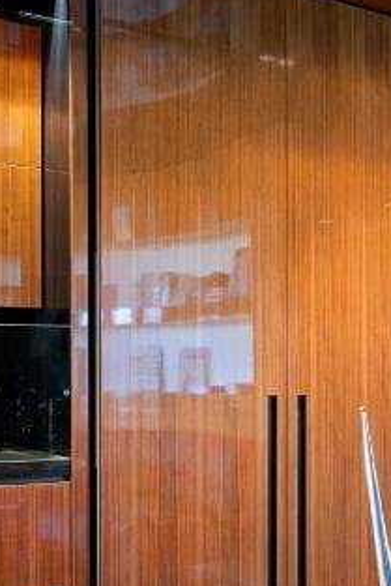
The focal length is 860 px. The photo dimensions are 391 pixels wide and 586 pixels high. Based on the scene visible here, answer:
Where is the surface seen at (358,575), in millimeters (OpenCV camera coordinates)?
(662, 1152, 3371)

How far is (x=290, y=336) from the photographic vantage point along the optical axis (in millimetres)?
3329

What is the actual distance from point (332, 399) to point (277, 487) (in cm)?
42

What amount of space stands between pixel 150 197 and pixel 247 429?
93 centimetres

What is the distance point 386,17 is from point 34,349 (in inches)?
78.7

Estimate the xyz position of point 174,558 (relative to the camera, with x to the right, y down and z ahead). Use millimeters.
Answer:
(-74, 958, 3028)

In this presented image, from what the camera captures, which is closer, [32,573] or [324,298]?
[32,573]

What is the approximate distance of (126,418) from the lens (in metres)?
3.00

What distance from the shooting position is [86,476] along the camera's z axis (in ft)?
9.71

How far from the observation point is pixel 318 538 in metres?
3.31

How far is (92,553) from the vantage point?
9.66ft

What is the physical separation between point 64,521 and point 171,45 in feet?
5.68

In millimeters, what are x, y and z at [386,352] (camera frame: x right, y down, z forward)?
(799, 254, 3532)

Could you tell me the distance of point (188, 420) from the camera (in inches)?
122

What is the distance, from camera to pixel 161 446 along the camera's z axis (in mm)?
3048

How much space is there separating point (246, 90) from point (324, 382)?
1168mm

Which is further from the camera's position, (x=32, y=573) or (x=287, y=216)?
(x=287, y=216)

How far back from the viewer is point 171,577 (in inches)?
119

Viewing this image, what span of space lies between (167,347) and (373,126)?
1.32 metres

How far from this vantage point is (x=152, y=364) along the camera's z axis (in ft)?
10.0

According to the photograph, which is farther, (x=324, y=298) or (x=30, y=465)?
(x=324, y=298)
